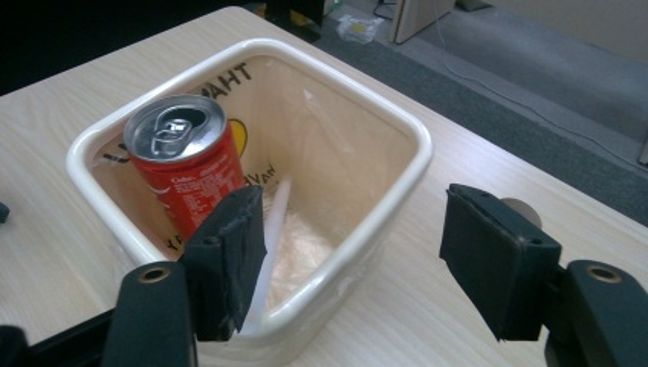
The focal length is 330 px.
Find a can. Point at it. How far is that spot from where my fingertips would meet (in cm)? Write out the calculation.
Where the fingertips would meet: at (349, 202), depth ≈ 11.2 cm
Can: at (179, 139), depth ≈ 17.4 cm
Ahead = object depth - fingertip depth = 17.4 - 11.2 = 6.2 cm
Right of the fingertips ≈ -8.4 cm
Down from the fingertips ≈ -2.9 cm
Total distance = √(ahead² + right² + down²) = √(6.2² + (-8.4)² + (-2.9)²) = 10.8 cm
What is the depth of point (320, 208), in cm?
31.8
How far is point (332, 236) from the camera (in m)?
0.309
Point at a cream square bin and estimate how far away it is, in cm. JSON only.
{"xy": [332, 135], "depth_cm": 25.3}
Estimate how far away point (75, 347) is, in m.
0.058
